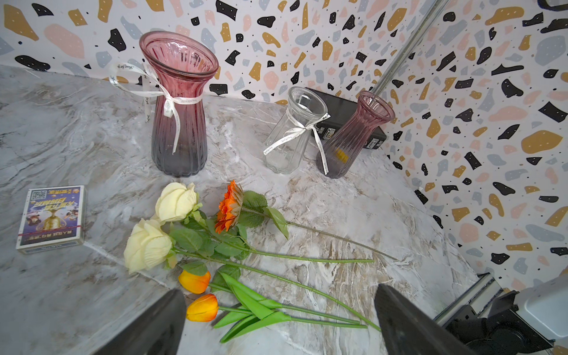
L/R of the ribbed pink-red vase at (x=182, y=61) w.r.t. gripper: Left.
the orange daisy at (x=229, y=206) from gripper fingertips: 26 centimeters.
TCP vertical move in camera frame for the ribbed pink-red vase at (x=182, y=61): Up.
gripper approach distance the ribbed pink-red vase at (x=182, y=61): 28 centimeters.
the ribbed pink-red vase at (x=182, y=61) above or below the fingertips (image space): Above.
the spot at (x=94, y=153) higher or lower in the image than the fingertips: Higher.
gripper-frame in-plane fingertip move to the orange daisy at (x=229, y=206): Left: 9 centimeters; down: 9 centimeters.
